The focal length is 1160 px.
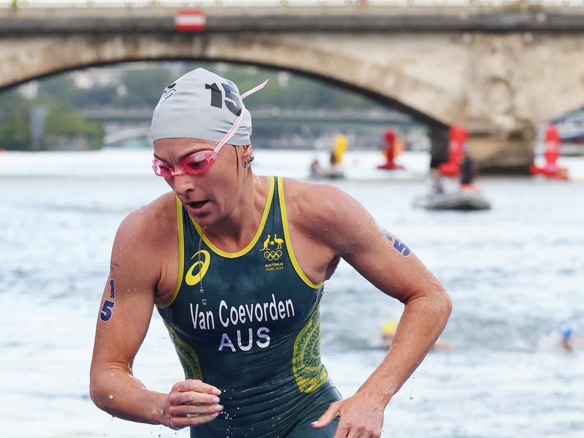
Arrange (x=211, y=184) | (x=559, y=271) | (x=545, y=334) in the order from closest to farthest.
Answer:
1. (x=211, y=184)
2. (x=545, y=334)
3. (x=559, y=271)

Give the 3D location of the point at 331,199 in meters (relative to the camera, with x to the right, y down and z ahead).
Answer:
(0.12, -0.06, 3.58)

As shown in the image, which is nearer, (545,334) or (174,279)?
(174,279)

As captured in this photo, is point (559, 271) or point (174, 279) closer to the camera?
point (174, 279)

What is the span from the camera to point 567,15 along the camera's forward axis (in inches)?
1654

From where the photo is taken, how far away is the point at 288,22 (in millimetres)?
40656

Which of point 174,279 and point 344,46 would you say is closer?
point 174,279

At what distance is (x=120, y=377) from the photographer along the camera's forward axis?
3.38m

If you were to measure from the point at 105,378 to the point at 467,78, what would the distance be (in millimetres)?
40392

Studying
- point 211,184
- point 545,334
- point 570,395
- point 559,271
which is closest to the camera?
point 211,184

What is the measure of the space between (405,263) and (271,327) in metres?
0.46

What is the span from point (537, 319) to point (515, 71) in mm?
31156

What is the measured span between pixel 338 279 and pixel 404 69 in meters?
26.6

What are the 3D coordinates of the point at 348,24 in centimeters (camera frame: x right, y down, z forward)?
(202, -691, 4116)

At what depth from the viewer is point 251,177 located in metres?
3.54

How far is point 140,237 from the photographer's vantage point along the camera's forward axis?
137 inches

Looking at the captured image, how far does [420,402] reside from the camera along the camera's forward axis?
27.9ft

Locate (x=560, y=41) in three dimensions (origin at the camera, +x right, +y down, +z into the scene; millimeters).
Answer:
(9894, -6550, 42656)

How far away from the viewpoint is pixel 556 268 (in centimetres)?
1842

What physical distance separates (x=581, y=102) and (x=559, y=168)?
2.71 m

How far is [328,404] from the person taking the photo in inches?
146

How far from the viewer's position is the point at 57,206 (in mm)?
30781

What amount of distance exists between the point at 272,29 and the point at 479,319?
29.3m
